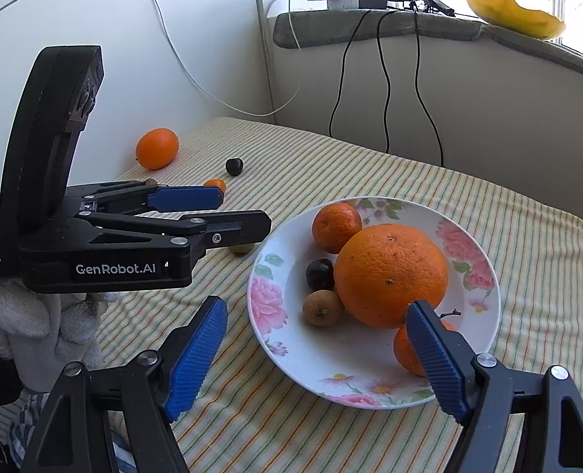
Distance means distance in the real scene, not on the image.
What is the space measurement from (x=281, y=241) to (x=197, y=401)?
0.138 m

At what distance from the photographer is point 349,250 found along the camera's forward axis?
0.570 ft

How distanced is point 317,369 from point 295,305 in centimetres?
5.5

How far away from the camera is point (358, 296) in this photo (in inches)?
6.24

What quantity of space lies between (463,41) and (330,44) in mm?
245

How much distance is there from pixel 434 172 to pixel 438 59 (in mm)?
210

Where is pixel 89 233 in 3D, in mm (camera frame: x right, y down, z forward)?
(-84, 0, 96)

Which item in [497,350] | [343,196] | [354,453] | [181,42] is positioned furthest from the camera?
[181,42]

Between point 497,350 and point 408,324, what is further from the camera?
point 497,350

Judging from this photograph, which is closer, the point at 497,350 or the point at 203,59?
the point at 497,350

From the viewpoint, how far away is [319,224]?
209mm

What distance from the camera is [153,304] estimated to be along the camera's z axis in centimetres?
22.8

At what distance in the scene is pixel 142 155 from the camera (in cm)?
39.4

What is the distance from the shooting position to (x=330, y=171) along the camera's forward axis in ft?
1.105

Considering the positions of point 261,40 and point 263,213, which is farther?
point 261,40

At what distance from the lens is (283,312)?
18.7cm

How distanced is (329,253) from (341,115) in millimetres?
399

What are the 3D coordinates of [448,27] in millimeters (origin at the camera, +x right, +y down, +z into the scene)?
(232, -319, 292)

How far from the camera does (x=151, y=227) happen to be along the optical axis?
11.8cm

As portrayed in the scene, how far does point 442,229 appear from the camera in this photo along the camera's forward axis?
0.210 meters

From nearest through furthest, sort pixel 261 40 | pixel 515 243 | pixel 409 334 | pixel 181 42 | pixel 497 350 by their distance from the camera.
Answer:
1. pixel 409 334
2. pixel 497 350
3. pixel 515 243
4. pixel 181 42
5. pixel 261 40

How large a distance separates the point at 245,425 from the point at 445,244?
0.654 feet

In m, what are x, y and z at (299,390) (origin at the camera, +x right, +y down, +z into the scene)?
(0.003, 0.100, 0.165)
